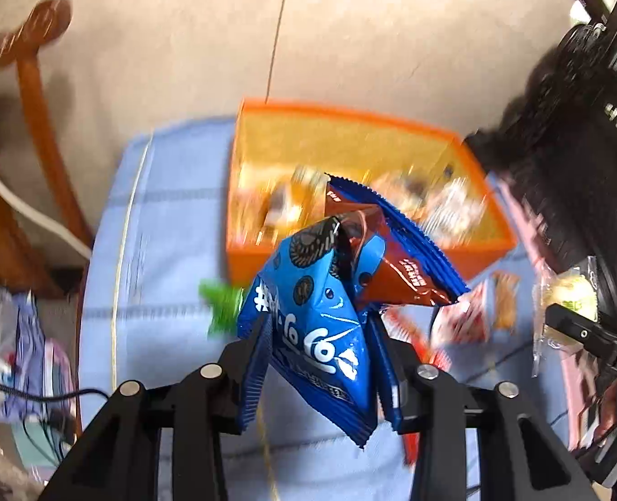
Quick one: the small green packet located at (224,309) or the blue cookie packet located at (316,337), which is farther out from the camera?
small green packet
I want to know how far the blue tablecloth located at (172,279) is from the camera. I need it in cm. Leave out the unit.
29.0
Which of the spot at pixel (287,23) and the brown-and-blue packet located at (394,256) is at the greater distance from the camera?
spot at pixel (287,23)
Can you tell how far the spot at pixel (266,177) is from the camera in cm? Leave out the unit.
39.2
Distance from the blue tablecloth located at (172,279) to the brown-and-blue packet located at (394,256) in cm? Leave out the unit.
27.6
